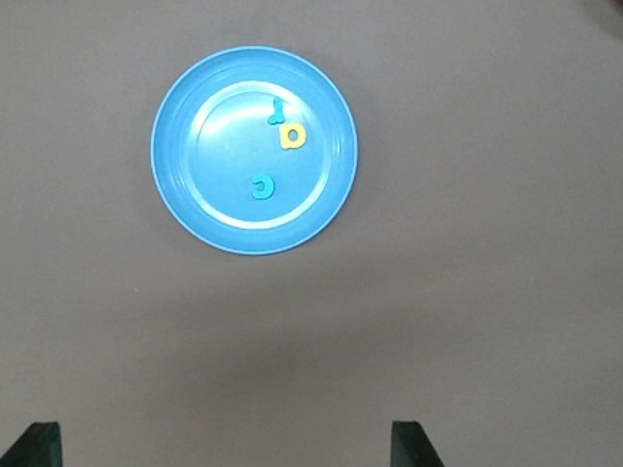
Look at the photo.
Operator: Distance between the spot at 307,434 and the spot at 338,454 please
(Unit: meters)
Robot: Close to 0.041 meters.
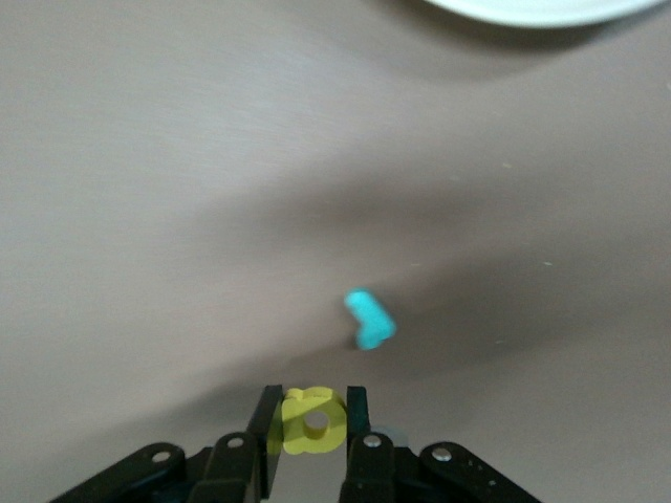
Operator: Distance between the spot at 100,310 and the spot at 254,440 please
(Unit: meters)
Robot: Close to 0.104 meters.
